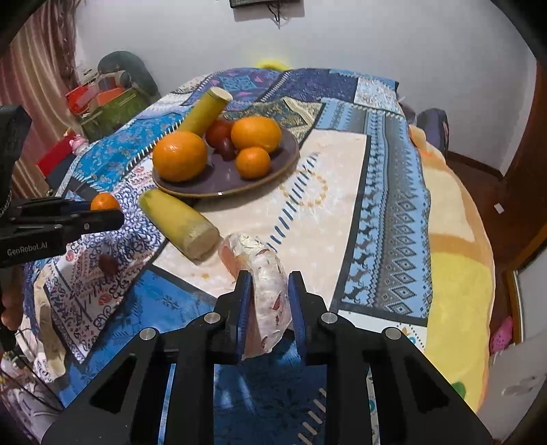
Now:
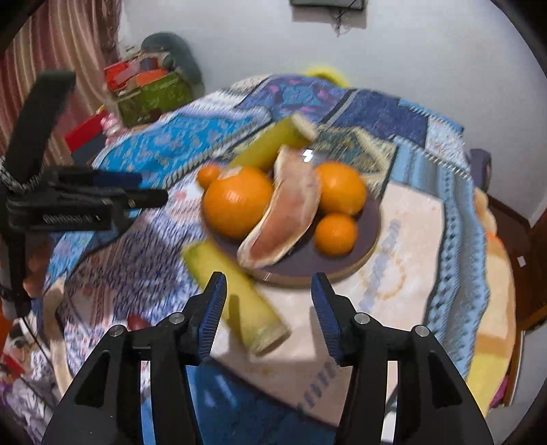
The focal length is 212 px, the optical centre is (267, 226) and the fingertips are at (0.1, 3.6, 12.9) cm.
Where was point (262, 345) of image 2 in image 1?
[199, 249]
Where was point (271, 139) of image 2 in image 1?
[198, 107]
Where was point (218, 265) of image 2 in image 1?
[164, 198]
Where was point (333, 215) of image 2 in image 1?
[250, 147]
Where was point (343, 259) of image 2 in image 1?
[263, 178]
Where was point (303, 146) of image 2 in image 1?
[224, 108]
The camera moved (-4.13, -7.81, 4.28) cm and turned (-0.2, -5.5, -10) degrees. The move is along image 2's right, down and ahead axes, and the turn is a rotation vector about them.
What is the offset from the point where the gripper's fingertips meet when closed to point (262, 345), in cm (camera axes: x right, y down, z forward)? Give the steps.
In image 1: (199, 249)
Lens distortion: too large to triangulate
Estimated depth ≈ 12.2 cm
Right of the camera ≈ -0.3 cm
Down from the camera ≈ 7.7 cm
From the fingertips = (right, down, depth) - fingertips = (-0.3, 7.7, 12.2) - (0.1, 3.6, 12.9) = (-0.4, 4.1, -0.7) cm
Between the fingers? no
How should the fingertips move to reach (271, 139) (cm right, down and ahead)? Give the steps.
In image 1: (198, 107)
Lens distortion: too large to triangulate
Estimated depth ≈ 19.1 cm
Right of the camera ≈ 0.4 cm
Down from the camera ≈ -8.4 cm
From the fingertips = (right, down, depth) - fingertips = (0.4, -8.4, 19.1) - (0.1, 3.6, 12.9) = (0.3, -12.0, 6.2) cm
Between the fingers? no
